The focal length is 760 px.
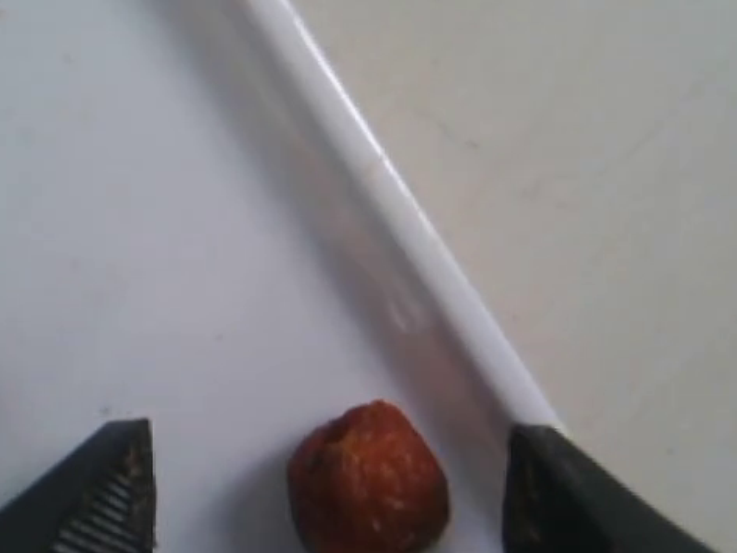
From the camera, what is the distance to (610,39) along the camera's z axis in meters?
0.13

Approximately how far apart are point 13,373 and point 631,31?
119 millimetres

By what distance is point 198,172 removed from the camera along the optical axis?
12.8 cm

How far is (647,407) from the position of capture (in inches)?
5.43

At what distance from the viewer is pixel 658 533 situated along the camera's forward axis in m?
0.09

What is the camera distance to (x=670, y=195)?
0.14 m

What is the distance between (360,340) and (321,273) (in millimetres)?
13

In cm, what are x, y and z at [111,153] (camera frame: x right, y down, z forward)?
(-4.3, -2.1, 12.6)

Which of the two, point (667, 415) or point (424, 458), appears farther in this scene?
point (667, 415)

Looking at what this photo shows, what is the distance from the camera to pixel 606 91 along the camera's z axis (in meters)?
0.13

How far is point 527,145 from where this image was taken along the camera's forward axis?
0.436 ft

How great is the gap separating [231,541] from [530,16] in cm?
10.3

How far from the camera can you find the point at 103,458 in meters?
0.10

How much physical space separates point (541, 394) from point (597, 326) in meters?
0.01

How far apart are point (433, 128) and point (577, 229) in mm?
30

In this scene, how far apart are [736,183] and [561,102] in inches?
1.31

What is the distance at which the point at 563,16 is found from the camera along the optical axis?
0.432ft

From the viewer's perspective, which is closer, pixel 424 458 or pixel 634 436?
pixel 424 458

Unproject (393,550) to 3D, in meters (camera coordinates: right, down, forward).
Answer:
(0.004, 0.040, 0.112)

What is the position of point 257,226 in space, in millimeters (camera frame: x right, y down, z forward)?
(-19, -8, 129)
